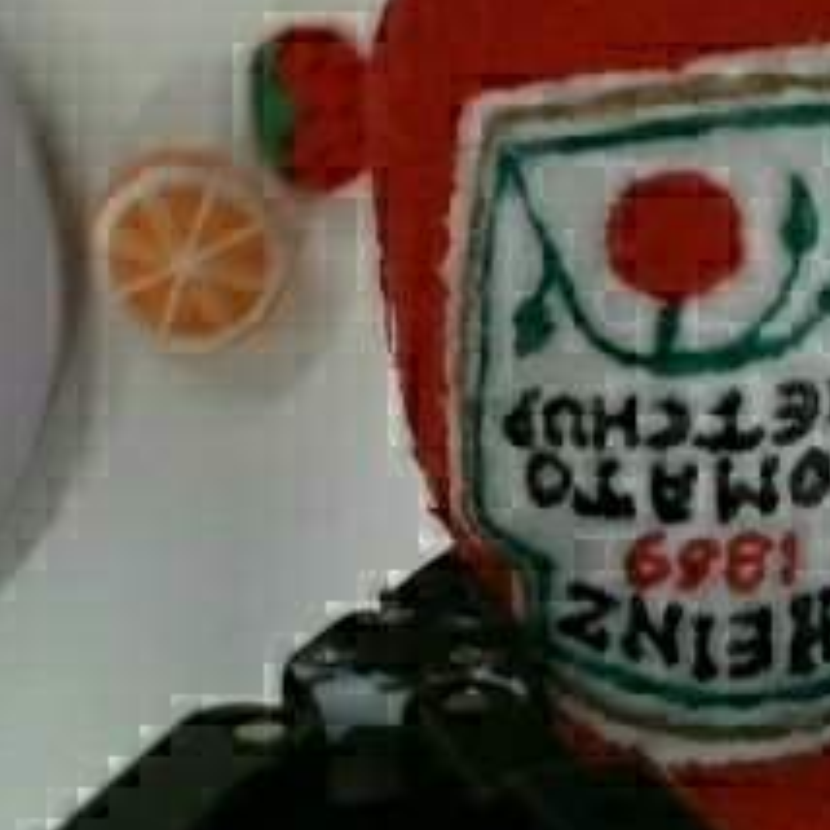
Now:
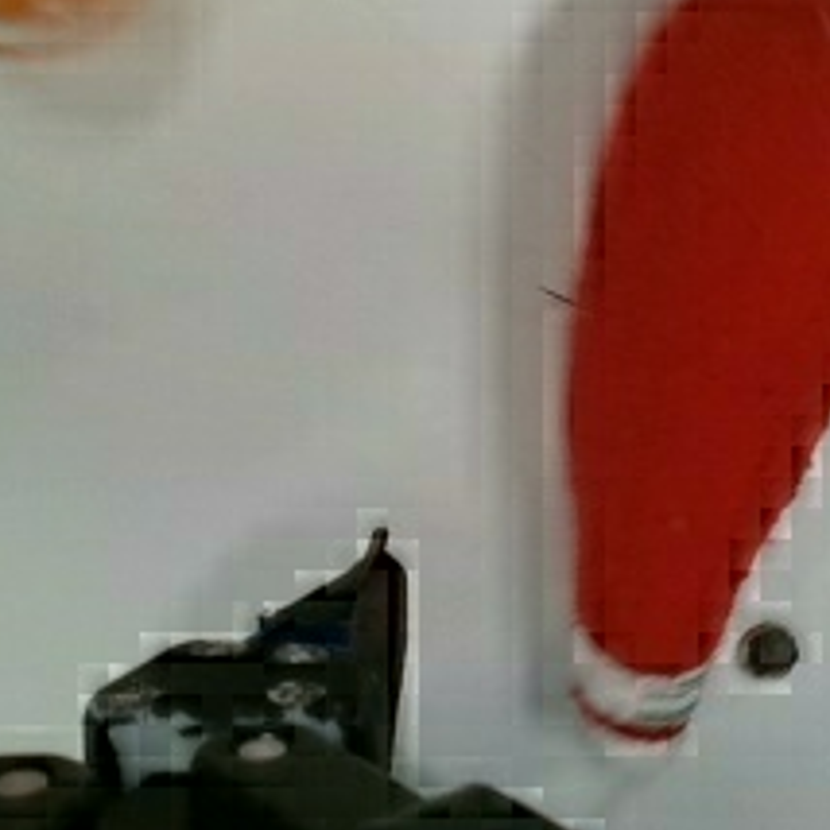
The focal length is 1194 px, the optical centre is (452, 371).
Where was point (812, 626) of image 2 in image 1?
hidden
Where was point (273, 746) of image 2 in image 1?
on the gripper
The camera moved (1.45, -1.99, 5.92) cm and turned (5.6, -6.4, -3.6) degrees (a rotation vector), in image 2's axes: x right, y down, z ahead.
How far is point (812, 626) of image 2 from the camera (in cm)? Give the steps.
Same point in image 1: hidden, so can't triangulate
Estimated depth ≈ 25.8 cm
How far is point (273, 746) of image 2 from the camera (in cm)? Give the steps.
Same point in image 1: it moves with the camera, so can't triangulate
Estimated depth ≈ 10.1 cm
